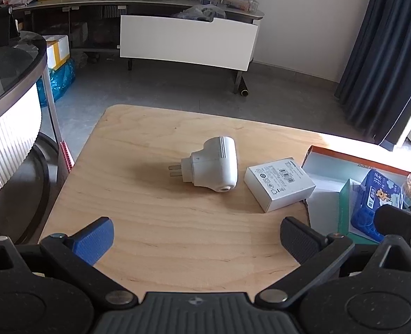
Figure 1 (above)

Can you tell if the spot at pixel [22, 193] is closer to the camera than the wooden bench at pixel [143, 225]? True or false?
false
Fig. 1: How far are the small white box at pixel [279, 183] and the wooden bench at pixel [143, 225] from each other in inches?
6.5 in
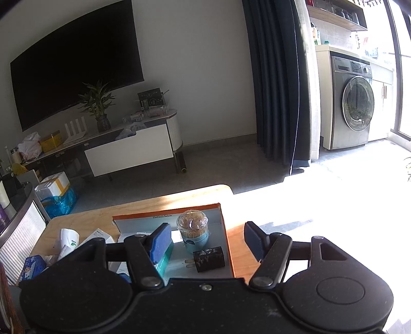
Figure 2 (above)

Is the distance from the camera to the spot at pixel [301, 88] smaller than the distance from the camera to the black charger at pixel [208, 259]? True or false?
false
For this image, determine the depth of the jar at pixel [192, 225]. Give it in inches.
11.1 in
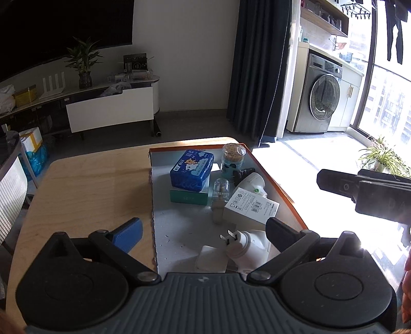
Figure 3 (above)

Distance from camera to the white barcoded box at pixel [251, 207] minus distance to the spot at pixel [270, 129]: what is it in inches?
-41.5 in
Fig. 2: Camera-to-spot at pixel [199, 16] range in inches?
43.0 in
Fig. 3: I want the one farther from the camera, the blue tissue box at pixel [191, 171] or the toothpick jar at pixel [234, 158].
the toothpick jar
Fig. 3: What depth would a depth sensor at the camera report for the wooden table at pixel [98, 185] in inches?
14.7 in
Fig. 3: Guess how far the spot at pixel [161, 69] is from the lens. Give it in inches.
54.8 in
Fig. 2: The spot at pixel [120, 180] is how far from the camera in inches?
57.3 in
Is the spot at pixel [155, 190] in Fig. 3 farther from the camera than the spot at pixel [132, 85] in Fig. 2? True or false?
false
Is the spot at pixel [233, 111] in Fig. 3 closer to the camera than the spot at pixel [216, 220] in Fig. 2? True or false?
false
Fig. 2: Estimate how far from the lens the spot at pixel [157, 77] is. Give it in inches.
51.9 in
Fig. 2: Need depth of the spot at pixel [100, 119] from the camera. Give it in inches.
47.8 in
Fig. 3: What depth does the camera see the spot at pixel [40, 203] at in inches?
12.1 in
